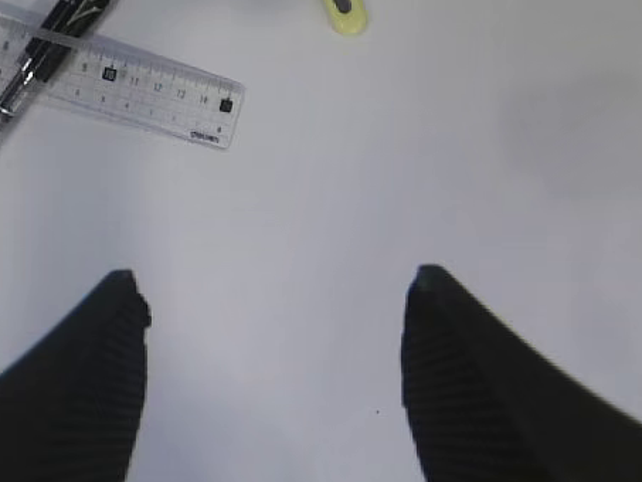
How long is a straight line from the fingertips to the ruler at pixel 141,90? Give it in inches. 7.2 inches
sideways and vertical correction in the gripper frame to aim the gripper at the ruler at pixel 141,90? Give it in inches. 2.0 inches to the left, 1.0 inches down
